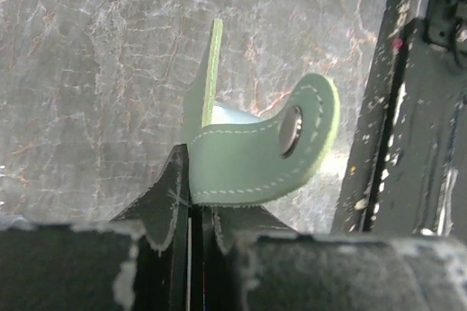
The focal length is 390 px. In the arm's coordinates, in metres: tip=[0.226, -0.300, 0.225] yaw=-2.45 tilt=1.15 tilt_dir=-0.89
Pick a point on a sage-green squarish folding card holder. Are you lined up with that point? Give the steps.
Sage-green squarish folding card holder: at (255, 161)
Spot straight below the gripper: (193, 187)
Offset right in the picture ~ 0.011 m
Offset up in the picture ~ -0.012 m (measured in the arm's xy plane; from this camera angle, the point appears above the landing spot)
Picture right, in the arm's axes = (cos(yaw), sin(yaw)) = (cos(-2.45), sin(-2.45)) = (-0.770, -0.638)
Picture up, in the arm's axes = (-sin(yaw), cos(yaw)) = (0.638, -0.770)
Move = offset right * picture right + offset up * picture up = 0.011 * (-0.770, -0.638) + (-0.012) * (0.638, -0.770) = (-0.016, 0.002) m
Target = tip + move = (0.226, -0.300) + (-0.016, 0.002) = (0.210, -0.298) m
Distance to move = sqrt((-0.016)**2 + 0.002**2) = 0.016 m
Lined up (within 0.02 m)? 0.016 < 0.02, so yes
